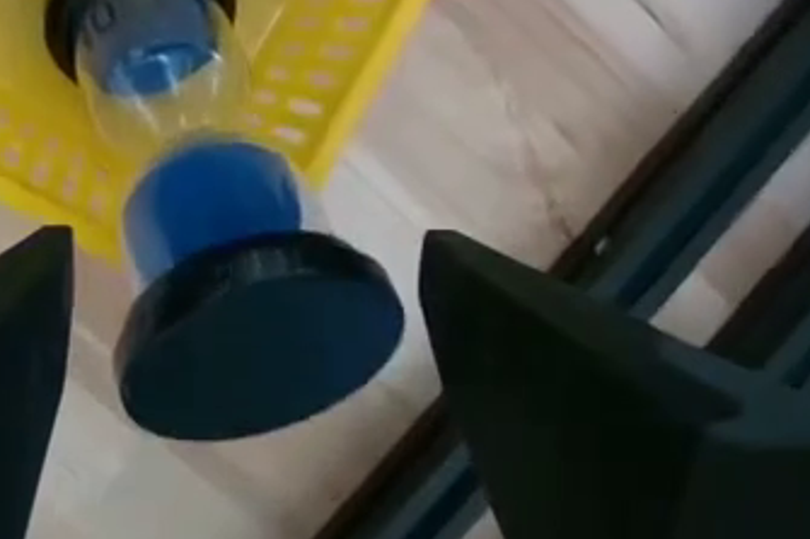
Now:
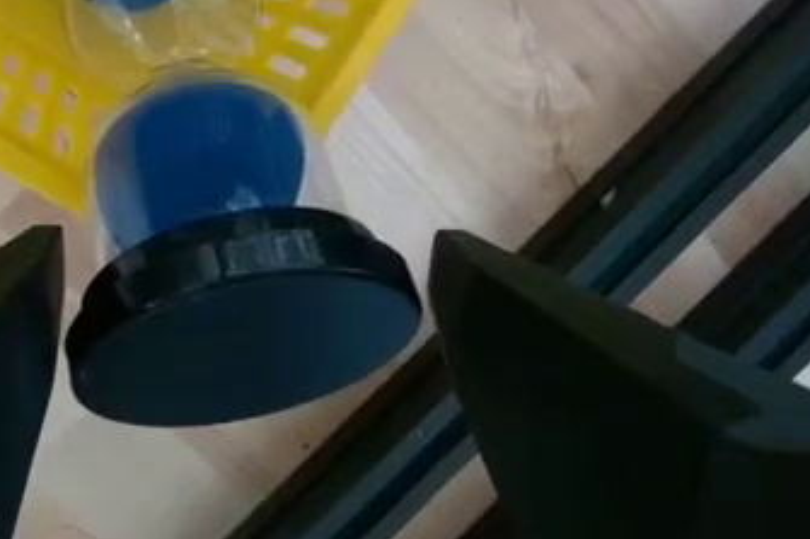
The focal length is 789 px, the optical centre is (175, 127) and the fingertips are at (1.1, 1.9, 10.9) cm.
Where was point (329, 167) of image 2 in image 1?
[323, 210]
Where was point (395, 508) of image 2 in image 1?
out of view
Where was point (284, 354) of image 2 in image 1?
[282, 356]
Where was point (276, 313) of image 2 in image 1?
[271, 317]
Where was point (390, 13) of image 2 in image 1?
[367, 81]
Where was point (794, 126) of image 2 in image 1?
[769, 164]
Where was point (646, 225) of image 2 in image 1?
[639, 265]
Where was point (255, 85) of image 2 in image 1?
[252, 143]
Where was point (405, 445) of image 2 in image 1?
[425, 492]
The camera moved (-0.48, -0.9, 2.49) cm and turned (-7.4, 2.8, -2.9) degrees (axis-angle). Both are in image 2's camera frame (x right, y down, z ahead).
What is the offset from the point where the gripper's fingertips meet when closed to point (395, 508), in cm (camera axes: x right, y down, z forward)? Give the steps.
Match in image 1: out of view, so can't triangulate
Depth ≈ 20.0 cm
Right of the camera = (x − centre x) × depth / focal length = (395 − 175) × 20.0 / 789 = 5.6 cm
Down from the camera = (y − centre y) × depth / focal length = (508 − 127) × 20.0 / 789 = 9.7 cm
Offset = (right, down, depth) − fingertips = (5.6, 9.7, 20.0) − (1.1, 1.9, 10.9) = (4.5, 7.8, 9.1) cm
Would closing now pinch that exact spot? no
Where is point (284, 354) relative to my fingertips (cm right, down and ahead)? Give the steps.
Match in image 1: (282, 356)
Lens distortion: small
With the camera's turn undone = (282, 356) rotated by (7.4, -2.8, 2.9) degrees = (232, 252)
Parallax in y = 252 − 354 = -102 px
Pixels from centre = 252 − 127 = 125 px
Depth = (focal length × move down − pixels from centre × move ahead) / parallax = (789 × (-0.9) − 125 × 2.49) / (-102) = (-710.1 − 311.25) / (-102) = -1021.35 / (-102) = 10.0 cm
Right of the camera = (x − centre x) × depth / focal length = (284 − 175) × 10.0 / 789 = 1.4 cm
Down from the camera = (y − centre y) × depth / focal length = (354 − 127) × 10.0 / 789 = 2.9 cm
Offset = (right, down, depth) − fingertips = (1.4, 2.9, 10.0) − (1.1, 1.9, 10.9) = (0.3, 1.0, -0.9) cm
Would closing now pinch that exact spot? yes
